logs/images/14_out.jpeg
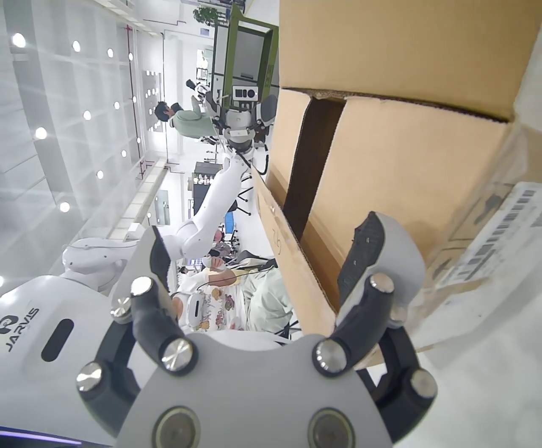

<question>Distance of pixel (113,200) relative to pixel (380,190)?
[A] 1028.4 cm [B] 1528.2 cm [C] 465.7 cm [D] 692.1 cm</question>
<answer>D</answer>
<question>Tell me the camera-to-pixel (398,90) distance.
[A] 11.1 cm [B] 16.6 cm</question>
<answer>A</answer>
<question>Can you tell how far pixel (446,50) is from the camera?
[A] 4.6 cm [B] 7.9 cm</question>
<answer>B</answer>
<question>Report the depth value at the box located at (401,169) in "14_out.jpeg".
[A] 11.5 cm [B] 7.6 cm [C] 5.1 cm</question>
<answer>A</answer>
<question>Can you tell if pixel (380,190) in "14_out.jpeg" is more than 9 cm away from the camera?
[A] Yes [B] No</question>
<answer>A</answer>
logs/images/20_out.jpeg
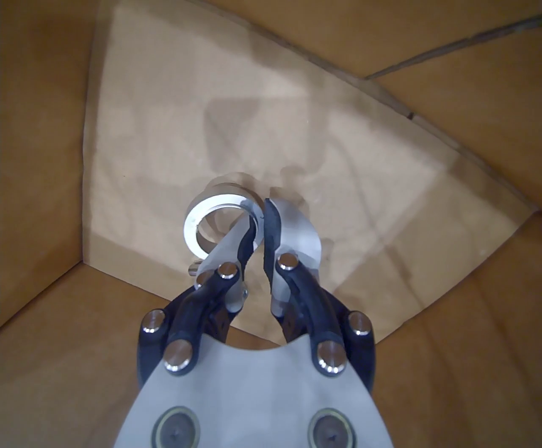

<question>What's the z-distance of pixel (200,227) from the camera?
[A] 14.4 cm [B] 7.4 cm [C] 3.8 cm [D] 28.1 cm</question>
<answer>A</answer>
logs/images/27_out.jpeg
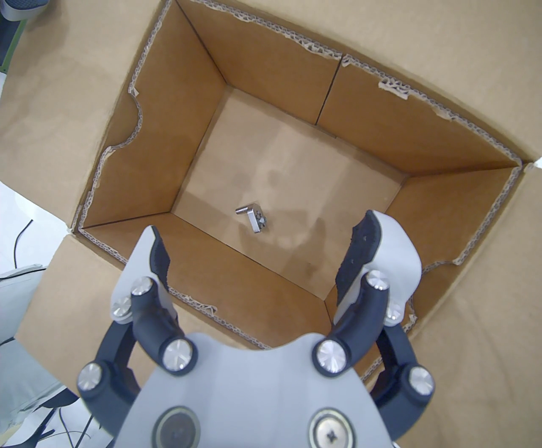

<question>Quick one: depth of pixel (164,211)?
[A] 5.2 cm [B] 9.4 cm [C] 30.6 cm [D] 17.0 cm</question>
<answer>C</answer>
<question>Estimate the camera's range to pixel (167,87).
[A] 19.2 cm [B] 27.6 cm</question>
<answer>A</answer>
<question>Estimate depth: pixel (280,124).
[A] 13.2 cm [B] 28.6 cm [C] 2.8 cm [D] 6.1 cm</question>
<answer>B</answer>
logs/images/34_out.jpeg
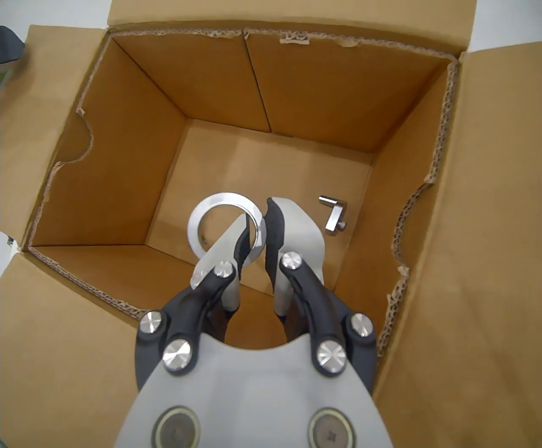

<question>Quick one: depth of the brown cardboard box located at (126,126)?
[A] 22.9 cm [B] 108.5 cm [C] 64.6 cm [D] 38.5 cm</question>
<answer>A</answer>
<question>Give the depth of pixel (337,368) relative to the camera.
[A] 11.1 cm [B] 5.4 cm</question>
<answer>B</answer>
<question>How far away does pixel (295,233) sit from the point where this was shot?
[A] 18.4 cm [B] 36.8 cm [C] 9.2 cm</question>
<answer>C</answer>
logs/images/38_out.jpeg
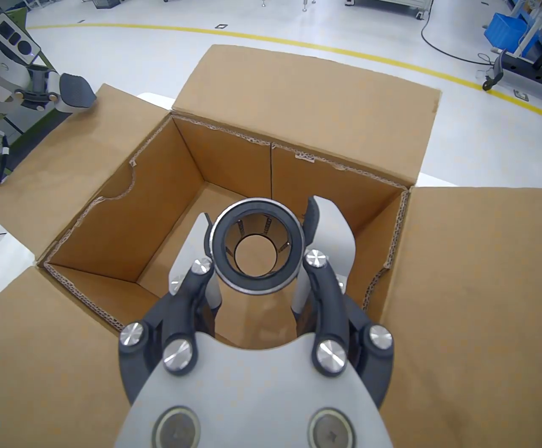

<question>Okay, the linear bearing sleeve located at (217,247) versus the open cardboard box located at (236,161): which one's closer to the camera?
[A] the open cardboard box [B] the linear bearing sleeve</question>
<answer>B</answer>
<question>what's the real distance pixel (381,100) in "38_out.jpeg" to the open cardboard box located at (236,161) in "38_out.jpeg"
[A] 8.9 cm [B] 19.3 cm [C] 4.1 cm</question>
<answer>B</answer>
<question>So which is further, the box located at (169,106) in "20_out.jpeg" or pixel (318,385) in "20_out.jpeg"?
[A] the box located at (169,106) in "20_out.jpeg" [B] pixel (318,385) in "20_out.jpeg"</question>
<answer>A</answer>
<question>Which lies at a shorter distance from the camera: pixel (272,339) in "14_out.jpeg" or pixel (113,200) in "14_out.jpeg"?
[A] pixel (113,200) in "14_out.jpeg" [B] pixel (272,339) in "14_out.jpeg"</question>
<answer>B</answer>
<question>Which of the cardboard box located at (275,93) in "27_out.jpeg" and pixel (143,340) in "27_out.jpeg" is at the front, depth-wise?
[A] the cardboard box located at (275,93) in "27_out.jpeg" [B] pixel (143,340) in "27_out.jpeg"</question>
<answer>B</answer>
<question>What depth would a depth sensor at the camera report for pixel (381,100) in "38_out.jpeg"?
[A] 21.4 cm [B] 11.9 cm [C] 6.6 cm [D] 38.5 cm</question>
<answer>A</answer>
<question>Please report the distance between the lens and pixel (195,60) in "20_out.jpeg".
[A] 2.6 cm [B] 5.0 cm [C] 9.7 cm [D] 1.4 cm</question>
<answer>C</answer>
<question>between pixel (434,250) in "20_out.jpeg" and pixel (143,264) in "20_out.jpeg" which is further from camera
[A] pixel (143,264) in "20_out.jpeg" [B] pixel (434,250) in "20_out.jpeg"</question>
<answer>A</answer>
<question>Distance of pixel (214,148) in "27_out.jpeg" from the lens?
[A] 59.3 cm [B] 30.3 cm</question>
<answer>B</answer>
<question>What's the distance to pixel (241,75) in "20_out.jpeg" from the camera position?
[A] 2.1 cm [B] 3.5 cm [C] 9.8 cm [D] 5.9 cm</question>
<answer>C</answer>
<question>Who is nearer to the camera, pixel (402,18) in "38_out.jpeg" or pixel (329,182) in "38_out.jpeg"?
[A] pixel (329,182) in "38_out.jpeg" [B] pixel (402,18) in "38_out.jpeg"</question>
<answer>A</answer>
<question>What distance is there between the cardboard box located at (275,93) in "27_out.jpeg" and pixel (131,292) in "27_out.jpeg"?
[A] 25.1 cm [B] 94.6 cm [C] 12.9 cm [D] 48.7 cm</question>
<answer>A</answer>
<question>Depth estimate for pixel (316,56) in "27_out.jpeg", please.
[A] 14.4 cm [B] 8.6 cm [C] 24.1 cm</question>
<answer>A</answer>
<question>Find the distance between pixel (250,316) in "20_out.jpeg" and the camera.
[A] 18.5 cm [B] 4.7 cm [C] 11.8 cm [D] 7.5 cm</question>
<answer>A</answer>
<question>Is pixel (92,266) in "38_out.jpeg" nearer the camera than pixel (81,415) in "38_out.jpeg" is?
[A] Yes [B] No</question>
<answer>B</answer>
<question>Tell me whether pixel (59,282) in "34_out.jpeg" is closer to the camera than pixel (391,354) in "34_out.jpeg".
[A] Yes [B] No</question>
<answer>B</answer>
